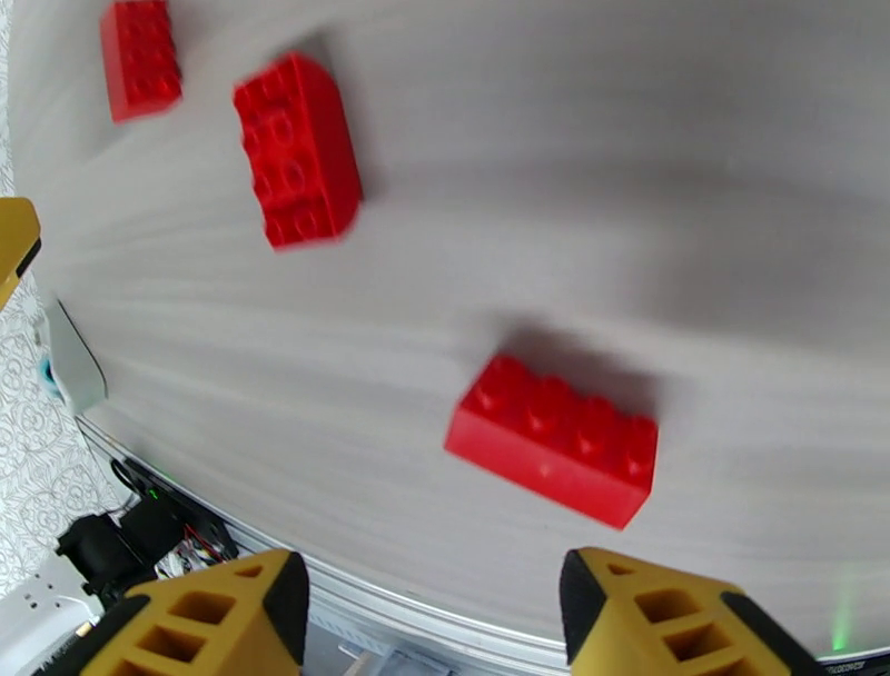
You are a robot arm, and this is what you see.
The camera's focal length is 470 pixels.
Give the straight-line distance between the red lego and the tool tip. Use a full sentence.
From the fingertips, the distance to the red lego comes to 0.053 m.
